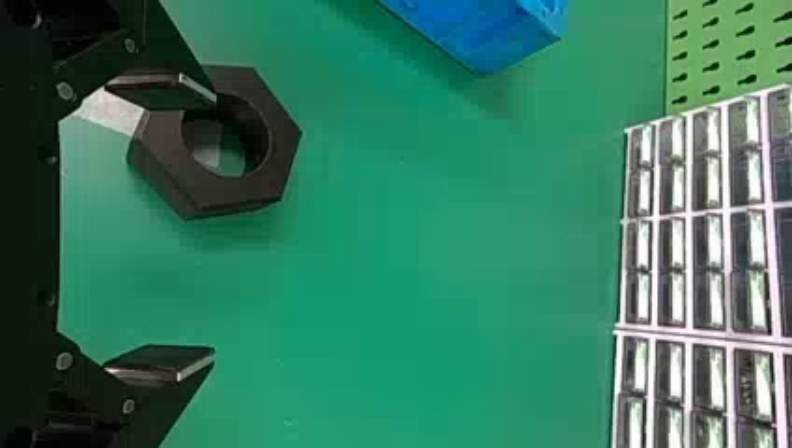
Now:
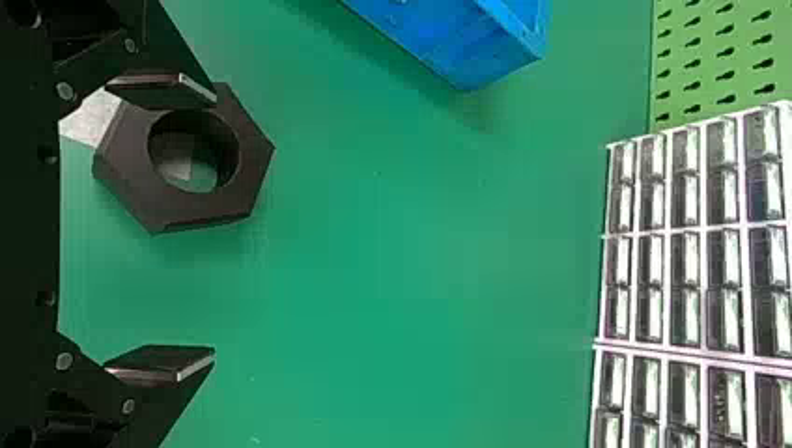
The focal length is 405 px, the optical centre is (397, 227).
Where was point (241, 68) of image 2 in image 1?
[265, 54]
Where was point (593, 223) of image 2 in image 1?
[611, 208]
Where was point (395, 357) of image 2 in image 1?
[420, 342]
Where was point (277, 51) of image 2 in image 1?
[299, 37]
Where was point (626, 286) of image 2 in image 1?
[647, 271]
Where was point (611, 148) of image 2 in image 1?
[629, 132]
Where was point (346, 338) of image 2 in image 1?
[373, 323]
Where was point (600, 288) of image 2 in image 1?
[620, 273]
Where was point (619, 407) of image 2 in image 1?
[642, 392]
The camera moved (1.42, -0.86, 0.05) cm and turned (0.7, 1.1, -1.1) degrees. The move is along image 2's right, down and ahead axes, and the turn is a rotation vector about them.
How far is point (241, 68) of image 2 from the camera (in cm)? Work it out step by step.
Match in image 1: (265, 54)
Lens distortion: small
Without the rotation = (265, 54) rotated by (-0.7, -1.1, 1.1) degrees = (260, 56)
Shift in x = 260 − 241 = 19 px
Pixels from centre = 260 − 397 = -137 px
Depth = (focal length × move right − pixels from centre × move ahead) / shift = (405 × 1.42 − (-137) × 0.05) / 19 = (575.1 − (-6.85)) / 19 = 581.95 / 19 = 30.6 cm
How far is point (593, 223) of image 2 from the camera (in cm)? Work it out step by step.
Match in image 1: (611, 208)
Lens distortion: small
Without the rotation = (611, 208) rotated by (-0.7, -1.1, 1.1) degrees = (601, 217)
Shift in x = 601 − 593 = 8 px, too small to triangulate
Depth by eye ≈ 61.9 cm
